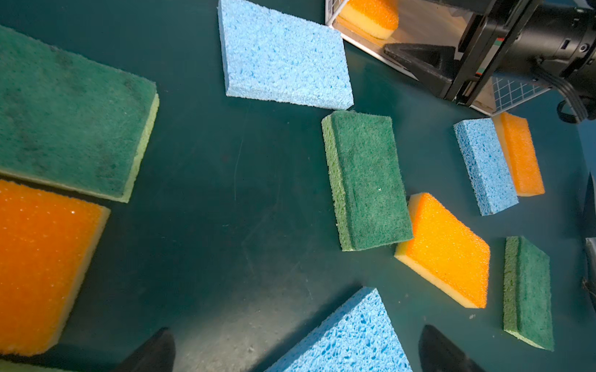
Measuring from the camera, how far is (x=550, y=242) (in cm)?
37.7

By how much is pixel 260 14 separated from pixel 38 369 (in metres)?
0.248

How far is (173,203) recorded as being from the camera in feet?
0.527

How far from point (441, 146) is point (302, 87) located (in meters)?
0.197

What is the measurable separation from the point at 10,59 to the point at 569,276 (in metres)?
0.657

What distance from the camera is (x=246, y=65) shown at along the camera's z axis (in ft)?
0.615

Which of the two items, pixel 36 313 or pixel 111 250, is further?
pixel 111 250

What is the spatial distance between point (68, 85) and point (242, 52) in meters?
0.109

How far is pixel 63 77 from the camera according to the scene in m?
0.132

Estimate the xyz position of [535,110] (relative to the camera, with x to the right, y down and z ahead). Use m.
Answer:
(0.428, -0.128, 0.442)

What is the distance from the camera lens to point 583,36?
18.3 cm

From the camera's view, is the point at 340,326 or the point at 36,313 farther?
the point at 340,326

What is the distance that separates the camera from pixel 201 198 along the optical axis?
0.553 feet

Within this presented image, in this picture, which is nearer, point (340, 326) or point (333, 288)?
point (340, 326)

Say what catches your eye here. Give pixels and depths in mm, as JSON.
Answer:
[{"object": "blue sponge", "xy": [333, 353], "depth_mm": 173}]

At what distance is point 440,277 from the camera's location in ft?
0.768

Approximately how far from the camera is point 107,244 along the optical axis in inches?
5.59

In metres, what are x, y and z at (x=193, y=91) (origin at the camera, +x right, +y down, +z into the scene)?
(-0.077, -0.065, 0.180)
